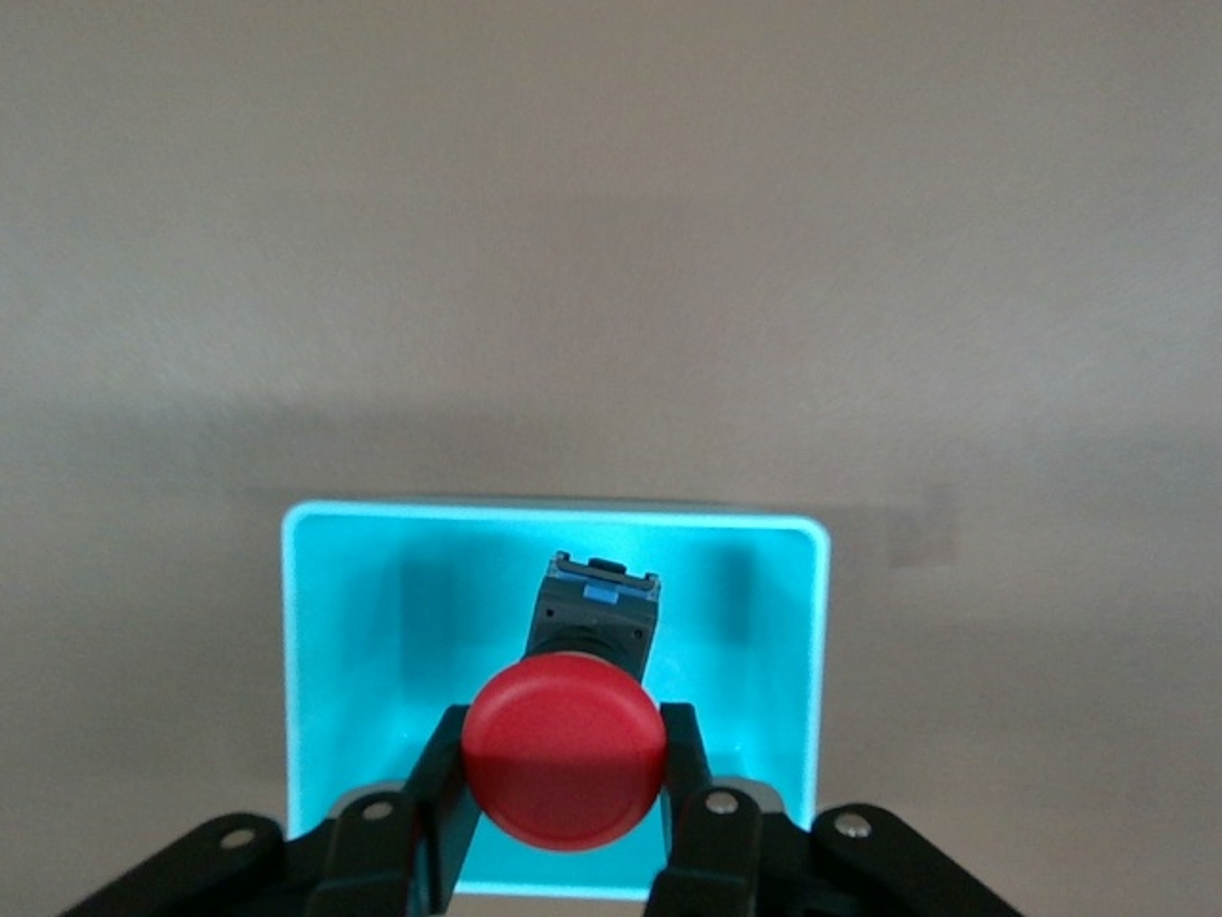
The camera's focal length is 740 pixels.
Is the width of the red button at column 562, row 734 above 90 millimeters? nope
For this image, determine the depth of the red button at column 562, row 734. I'd say 14 centimeters.
